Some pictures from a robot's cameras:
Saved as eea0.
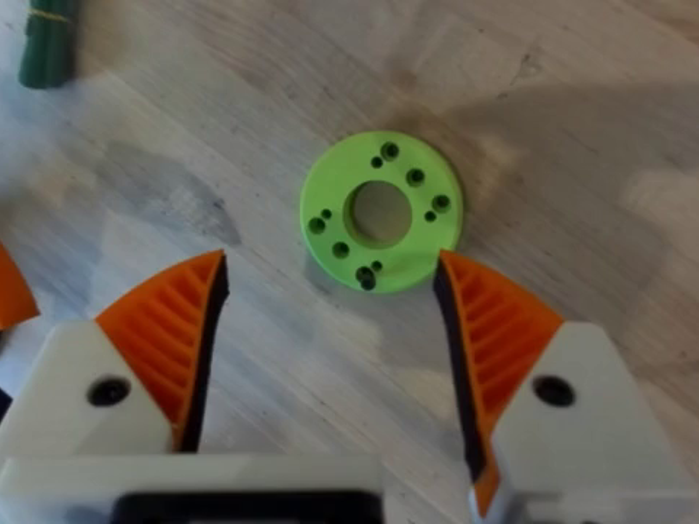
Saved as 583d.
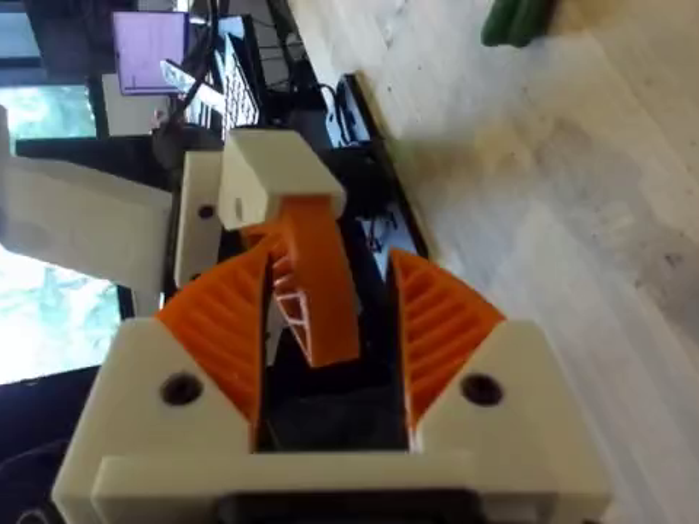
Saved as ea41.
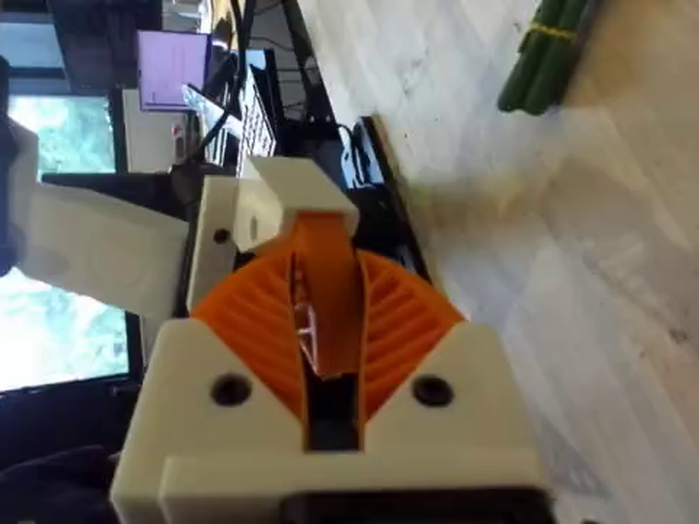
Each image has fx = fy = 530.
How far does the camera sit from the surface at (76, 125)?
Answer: 313.0 cm
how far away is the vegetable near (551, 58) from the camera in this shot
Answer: 25.9 cm
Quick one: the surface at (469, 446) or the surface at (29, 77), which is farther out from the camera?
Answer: The surface at (29, 77)
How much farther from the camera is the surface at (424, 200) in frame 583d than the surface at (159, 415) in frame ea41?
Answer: 29.7 cm
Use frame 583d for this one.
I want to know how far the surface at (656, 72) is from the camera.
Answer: 22.1 cm
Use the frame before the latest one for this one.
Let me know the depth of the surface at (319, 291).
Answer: 18.5 cm
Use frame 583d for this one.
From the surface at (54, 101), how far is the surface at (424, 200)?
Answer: 338.2 cm
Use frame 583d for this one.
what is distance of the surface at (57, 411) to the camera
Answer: 118.4 cm
